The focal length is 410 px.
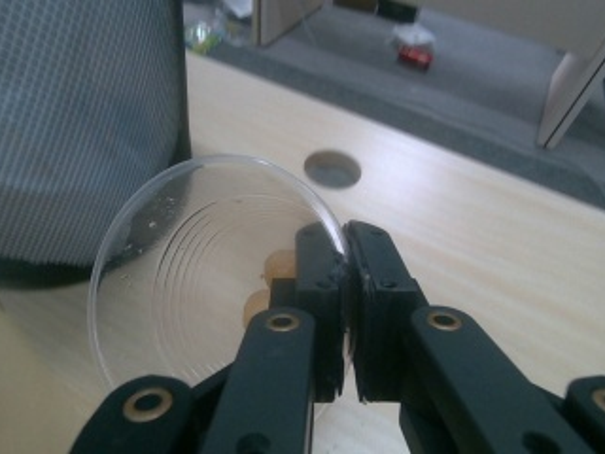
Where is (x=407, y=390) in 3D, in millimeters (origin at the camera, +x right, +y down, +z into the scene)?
(19, 30, 76)

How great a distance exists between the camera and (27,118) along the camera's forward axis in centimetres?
18.1

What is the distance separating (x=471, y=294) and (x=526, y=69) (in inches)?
73.61

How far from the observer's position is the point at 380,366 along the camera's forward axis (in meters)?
0.078

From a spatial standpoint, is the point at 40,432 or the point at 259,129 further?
the point at 259,129

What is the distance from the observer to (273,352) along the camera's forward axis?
63mm

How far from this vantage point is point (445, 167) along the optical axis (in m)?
0.373

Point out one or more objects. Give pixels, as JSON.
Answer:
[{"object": "clear plastic cup", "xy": [193, 275]}]

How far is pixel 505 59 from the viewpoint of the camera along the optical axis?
1.813 metres

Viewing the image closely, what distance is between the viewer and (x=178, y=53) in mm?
236

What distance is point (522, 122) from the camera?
1531 millimetres

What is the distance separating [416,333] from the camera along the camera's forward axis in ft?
0.221

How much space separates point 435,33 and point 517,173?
928 millimetres

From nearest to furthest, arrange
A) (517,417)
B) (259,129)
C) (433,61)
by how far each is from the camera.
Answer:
1. (517,417)
2. (259,129)
3. (433,61)

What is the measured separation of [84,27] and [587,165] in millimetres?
1631

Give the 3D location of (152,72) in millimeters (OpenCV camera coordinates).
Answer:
(-80, -82, 218)

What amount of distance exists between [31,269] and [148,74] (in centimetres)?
13.9
